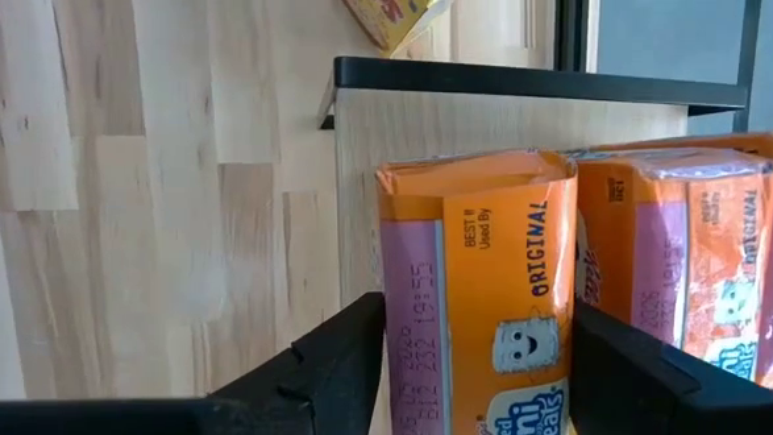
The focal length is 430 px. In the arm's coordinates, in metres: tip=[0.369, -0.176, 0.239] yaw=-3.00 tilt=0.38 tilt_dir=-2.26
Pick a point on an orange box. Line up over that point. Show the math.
Orange box: at (481, 299)
Going straight down, the gripper lands at: (470, 307)
Gap right in the picture ≈ -0.008 m, ignoring height (the point only appears right of the landing spot because of the viewpoint)
Gap up in the picture ≈ 0.009 m
Picture right, in the arm's axes = (cos(yaw), sin(yaw)) = (cos(-3.00), sin(-3.00)) = (-0.990, -0.141)
Picture up, in the arm's axes = (-sin(yaw), cos(yaw)) = (0.141, -0.990)
Move = gap right * picture right + gap up * picture up = -0.008 * (-0.990, -0.141) + 0.009 * (0.141, -0.990) = (0.009, -0.008) m
Target = tip + move = (0.369, -0.176) + (0.009, -0.008) = (0.378, -0.184) m
Length of the move = sqrt(0.009^2 + (-0.008)^2) = 0.012 m
Lined up already (within 0.02 m)? 0.012 < 0.02, so yes
